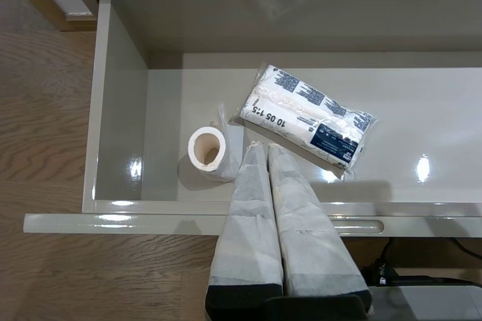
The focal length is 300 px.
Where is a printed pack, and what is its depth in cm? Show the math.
Location: (307, 120)
Endpoints: (251, 90), (363, 145)
Size in pixels = √((363 − 251)² + (145 − 90)²) = 125 px
True size ≈ 19.5 cm
Distance from the camera = focal length × true size ÷ size in pixels = 300 × 19.5 ÷ 125 = 46.8 cm
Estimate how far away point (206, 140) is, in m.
0.422
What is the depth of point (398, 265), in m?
0.841
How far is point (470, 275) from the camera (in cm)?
83.1
